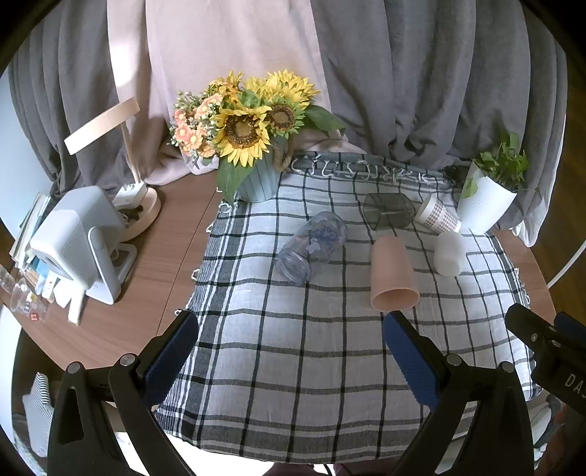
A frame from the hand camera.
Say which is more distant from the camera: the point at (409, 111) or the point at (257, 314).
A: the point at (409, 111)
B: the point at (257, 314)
A
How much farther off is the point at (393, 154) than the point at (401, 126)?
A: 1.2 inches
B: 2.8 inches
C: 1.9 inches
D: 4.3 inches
B
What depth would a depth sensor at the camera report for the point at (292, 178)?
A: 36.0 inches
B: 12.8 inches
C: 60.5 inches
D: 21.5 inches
D
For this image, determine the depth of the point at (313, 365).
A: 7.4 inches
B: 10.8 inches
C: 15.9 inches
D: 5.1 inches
B
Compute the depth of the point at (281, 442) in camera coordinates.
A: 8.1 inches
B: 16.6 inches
A
